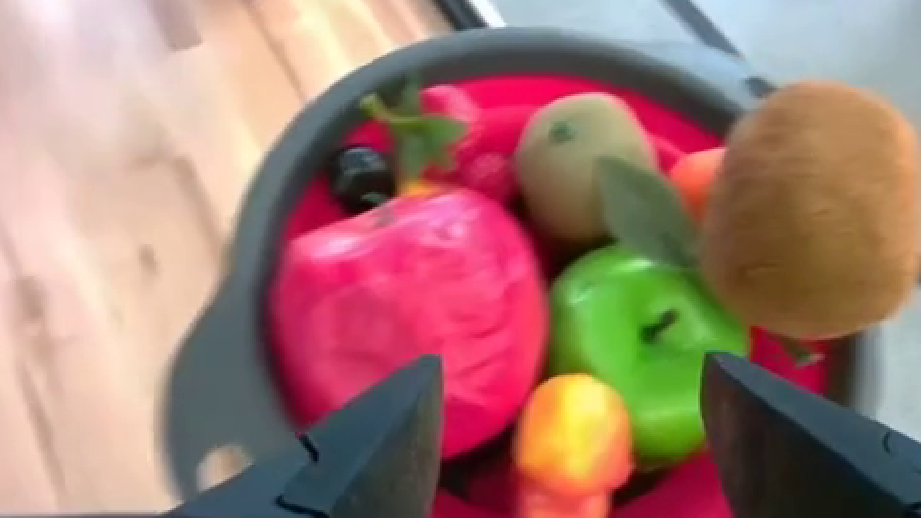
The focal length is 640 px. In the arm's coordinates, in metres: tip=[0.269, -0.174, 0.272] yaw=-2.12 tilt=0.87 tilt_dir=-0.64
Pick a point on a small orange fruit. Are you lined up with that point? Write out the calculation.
Small orange fruit: pixel (570, 444)
Spot straight below the gripper: (539, 478)
Error right in the picture: about 0.007 m
Error up in the picture: about 0.008 m
Picture right, in the arm's axes = (cos(yaw), sin(yaw)) = (cos(-2.12), sin(-2.12)) = (-0.522, -0.853)
Picture up, in the arm's axes = (-sin(yaw), cos(yaw)) = (0.853, -0.522)
Move = error right * picture right + error up * picture up = 0.007 * (-0.522, -0.853) + 0.008 * (0.853, -0.522) = (0.003, -0.010) m
Goal = tip + move = (0.269, -0.174) + (0.003, -0.010) = (0.272, -0.184) m
Length of the move = sqrt(0.003^2 + (-0.010)^2) = 0.010 m
Lined up (within 0.02 m)? 0.010 < 0.02, so yes
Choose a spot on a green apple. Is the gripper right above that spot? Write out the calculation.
Green apple: pixel (644, 333)
Spot straight below the gripper: (539, 478)
Error right in the picture: about 0.034 m
Error up in the picture: about 0.046 m
Picture right, in the arm's axes = (cos(yaw), sin(yaw)) = (cos(-2.12), sin(-2.12)) = (-0.522, -0.853)
Picture up, in the arm's axes = (-sin(yaw), cos(yaw)) = (0.853, -0.522)
Move = error right * picture right + error up * picture up = 0.034 * (-0.522, -0.853) + 0.046 * (0.853, -0.522) = (0.021, -0.053) m
Goal = tip + move = (0.269, -0.174) + (0.021, -0.053) = (0.290, -0.227) m
Length of the move = sqrt(0.021^2 + (-0.053)^2) = 0.057 m
Lined up (within 0.02 m)? 0.057 >= 0.02, so no
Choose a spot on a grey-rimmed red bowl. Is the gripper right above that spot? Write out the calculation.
Grey-rimmed red bowl: pixel (257, 305)
Spot straight below the gripper: (539, 478)
Error right in the picture: about -0.080 m
Error up in the picture: about 0.044 m
Picture right, in the arm's axes = (cos(yaw), sin(yaw)) = (cos(-2.12), sin(-2.12)) = (-0.522, -0.853)
Picture up, in the arm's axes = (-sin(yaw), cos(yaw)) = (0.853, -0.522)
Move = error right * picture right + error up * picture up = -0.080 * (-0.522, -0.853) + 0.044 * (0.853, -0.522) = (0.079, 0.045) m
Goal = tip + move = (0.269, -0.174) + (0.079, 0.045) = (0.348, -0.129) m
Length of the move = sqrt(0.079^2 + 0.045^2) = 0.091 m
Lined up (within 0.02 m)? 0.091 >= 0.02, so no
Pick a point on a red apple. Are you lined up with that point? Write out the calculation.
Red apple: pixel (409, 313)
Spot straight below the gripper: (539, 478)
Error right in the picture: about -0.035 m
Error up in the picture: about 0.031 m
Picture right, in the arm's axes = (cos(yaw), sin(yaw)) = (cos(-2.12), sin(-2.12)) = (-0.522, -0.853)
Picture up, in the arm's axes = (-sin(yaw), cos(yaw)) = (0.853, -0.522)
Move = error right * picture right + error up * picture up = -0.035 * (-0.522, -0.853) + 0.031 * (0.853, -0.522) = (0.045, 0.014) m
Goal = tip + move = (0.269, -0.174) + (0.045, 0.014) = (0.314, -0.160) m
Length of the move = sqrt(0.045^2 + 0.014^2) = 0.047 m
Lined up (within 0.02 m)? 0.047 >= 0.02, so no
